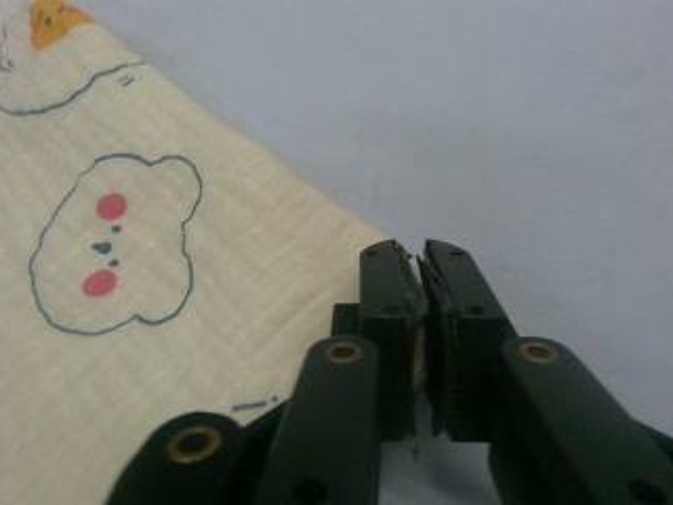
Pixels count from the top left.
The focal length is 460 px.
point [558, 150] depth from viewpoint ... 131 mm
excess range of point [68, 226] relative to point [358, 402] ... 91 mm
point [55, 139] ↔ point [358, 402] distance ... 166 mm
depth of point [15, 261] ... 149 mm
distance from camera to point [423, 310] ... 88 mm
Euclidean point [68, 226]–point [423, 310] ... 122 mm
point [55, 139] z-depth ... 174 mm
